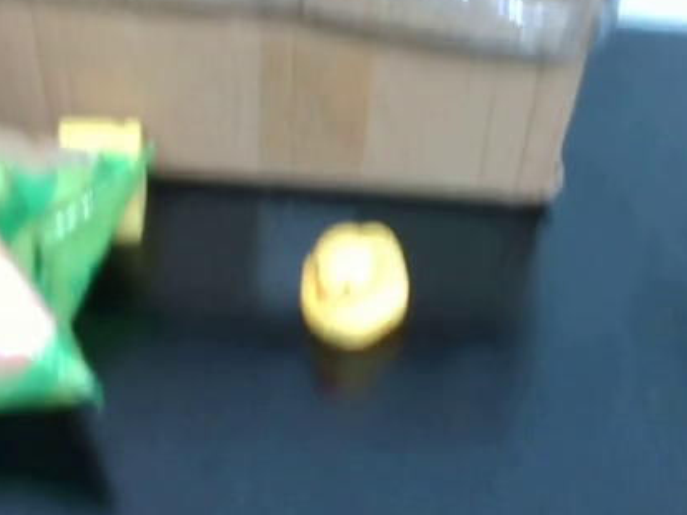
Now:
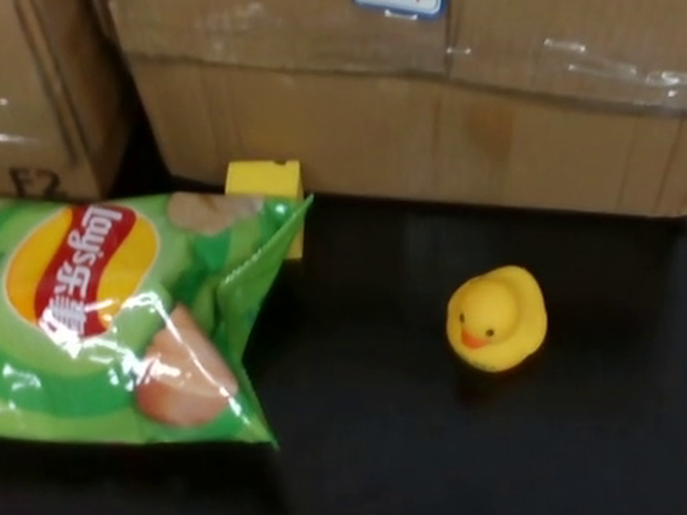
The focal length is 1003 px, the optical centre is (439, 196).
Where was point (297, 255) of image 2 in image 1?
[136, 232]
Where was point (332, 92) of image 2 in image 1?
[177, 35]
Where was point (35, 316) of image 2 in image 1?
out of view
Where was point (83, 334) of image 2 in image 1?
out of view
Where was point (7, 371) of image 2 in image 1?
out of view
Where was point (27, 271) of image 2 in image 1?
out of view
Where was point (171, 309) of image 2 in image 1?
out of view
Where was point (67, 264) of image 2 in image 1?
out of view
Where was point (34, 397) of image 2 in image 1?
out of view
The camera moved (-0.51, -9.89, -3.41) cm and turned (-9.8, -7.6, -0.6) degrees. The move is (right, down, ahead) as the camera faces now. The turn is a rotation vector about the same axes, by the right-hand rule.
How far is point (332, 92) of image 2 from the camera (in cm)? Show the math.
Match in image 1: (177, 35)
Lens distortion: small
With the camera's turn undone = (177, 35) rotated by (9.8, 7.6, 0.6) degrees = (310, -143)
Parallax in y = -143 − 92 = -235 px
Pixels from centre = -143 − 196 = -339 px
Depth = (focal length × move down − pixels from centre × move ahead) / parallax = (1003 × (-9.89) − (-339) × (-3.41)) / (-235) = (-9919.67 − 1155.99) / (-235) = -11075.66 / (-235) = 47.1 cm
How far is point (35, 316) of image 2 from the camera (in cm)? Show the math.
Match in image 1: out of view, so can't triangulate
Depth by eye ≈ 41.2 cm
